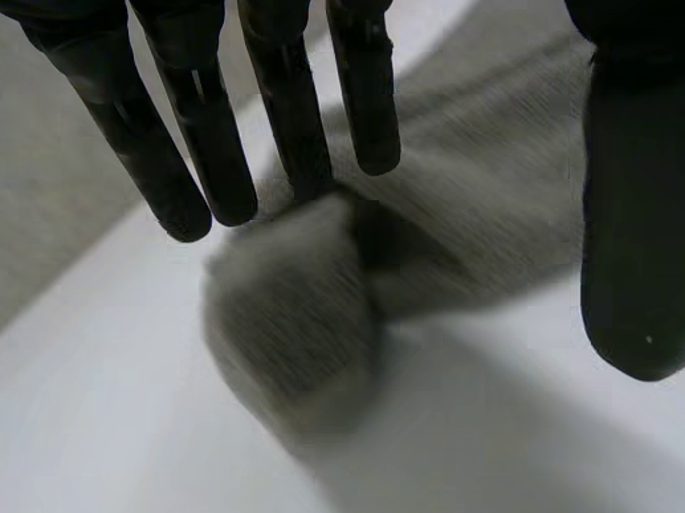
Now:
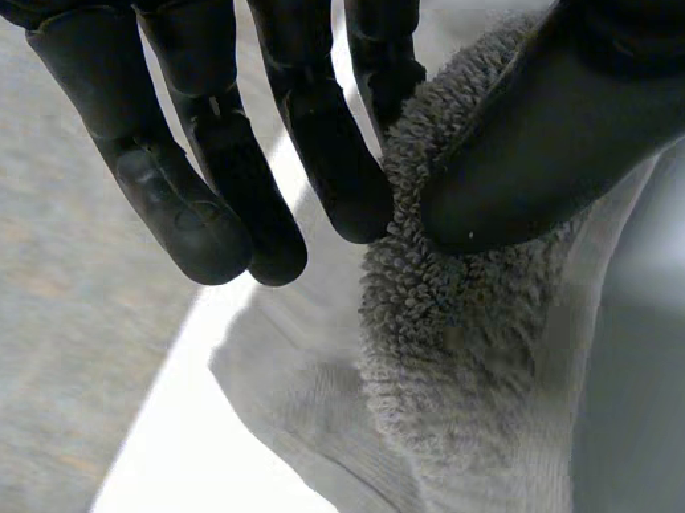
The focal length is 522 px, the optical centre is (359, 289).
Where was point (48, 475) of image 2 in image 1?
out of view
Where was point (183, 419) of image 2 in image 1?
[68, 323]
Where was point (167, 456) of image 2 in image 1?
[43, 351]
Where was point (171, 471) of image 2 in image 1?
[43, 364]
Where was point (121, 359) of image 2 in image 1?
[25, 254]
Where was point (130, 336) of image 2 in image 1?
[41, 235]
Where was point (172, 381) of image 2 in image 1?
[69, 288]
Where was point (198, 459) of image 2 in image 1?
[71, 360]
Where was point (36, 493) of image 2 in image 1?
out of view
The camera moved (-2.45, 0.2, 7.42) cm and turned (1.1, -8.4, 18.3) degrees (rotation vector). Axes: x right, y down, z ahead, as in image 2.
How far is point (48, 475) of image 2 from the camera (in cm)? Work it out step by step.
In image 1: out of view, so can't triangulate
Depth ≈ 55.6 cm
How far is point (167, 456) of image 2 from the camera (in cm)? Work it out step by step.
In image 1: (43, 351)
Lens distortion: small
Corrected for the turn = (43, 351) rotated by (-1.1, 8.4, -18.3) degrees = (171, 435)
Parallax in y = 435 − 456 = -21 px
Pixels from centre = 435 − 289 = 146 px
Depth = (focal length × move down − pixels from centre × move ahead) ÷ parallax = (522 × 0.2 − 146 × 7.42) ÷ (-21) = (104.4 − 1083.32) ÷ (-21) = -978.92 ÷ (-21) = 46.6 cm
